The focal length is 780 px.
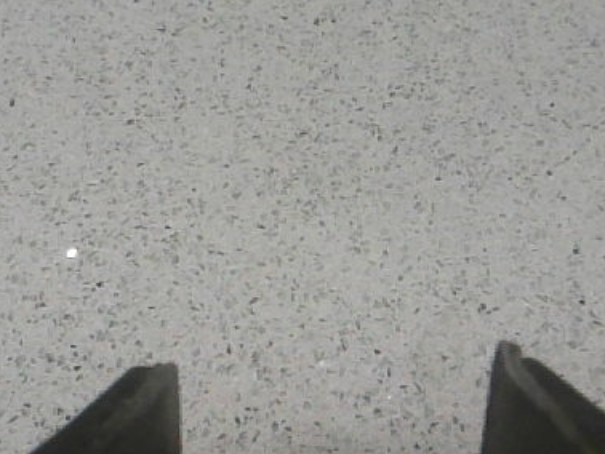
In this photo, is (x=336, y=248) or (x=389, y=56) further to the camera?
(x=389, y=56)

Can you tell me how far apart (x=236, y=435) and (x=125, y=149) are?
0.392ft

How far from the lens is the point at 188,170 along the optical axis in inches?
11.63

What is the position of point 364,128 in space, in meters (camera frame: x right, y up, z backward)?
(0.024, 0.038, -0.302)

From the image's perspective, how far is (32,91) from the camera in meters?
0.317

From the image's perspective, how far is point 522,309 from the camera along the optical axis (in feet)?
0.858

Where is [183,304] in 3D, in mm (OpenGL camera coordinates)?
(-40, -26, -268)

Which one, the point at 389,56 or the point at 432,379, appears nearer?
the point at 432,379

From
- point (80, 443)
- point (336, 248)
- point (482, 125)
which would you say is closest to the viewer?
point (80, 443)

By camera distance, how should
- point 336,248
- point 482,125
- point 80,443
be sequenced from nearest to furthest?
point 80,443, point 336,248, point 482,125

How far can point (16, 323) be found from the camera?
0.267 metres

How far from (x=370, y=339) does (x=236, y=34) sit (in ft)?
0.478

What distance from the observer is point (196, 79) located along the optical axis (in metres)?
0.318

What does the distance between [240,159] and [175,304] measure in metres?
0.063

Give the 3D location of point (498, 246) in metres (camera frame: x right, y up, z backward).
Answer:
(0.069, -0.007, -0.273)

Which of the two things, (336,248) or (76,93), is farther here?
(76,93)

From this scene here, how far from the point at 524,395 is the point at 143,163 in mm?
219

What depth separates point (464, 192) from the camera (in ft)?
0.936

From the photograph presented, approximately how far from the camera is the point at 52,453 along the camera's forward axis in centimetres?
8.9

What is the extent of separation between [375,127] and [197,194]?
73mm

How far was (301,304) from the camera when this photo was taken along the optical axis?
0.266m

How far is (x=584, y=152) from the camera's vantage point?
292mm

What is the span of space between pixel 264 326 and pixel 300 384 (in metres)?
0.023
